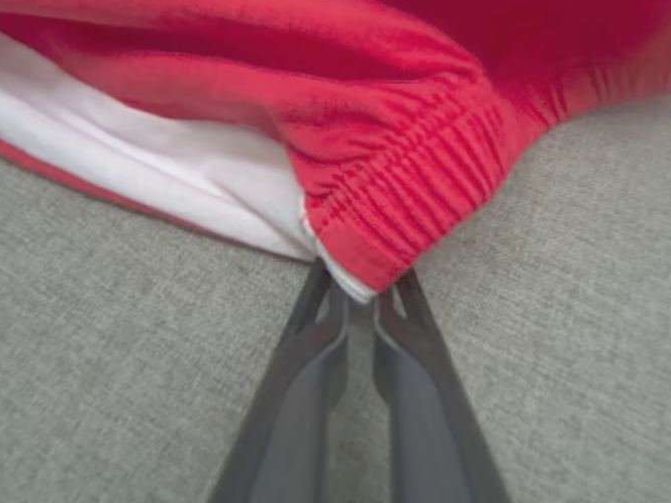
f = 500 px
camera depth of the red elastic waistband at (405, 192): 8.9 centimetres
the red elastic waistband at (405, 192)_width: 1.9 centimetres
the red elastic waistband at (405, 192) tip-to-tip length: 4.4 centimetres
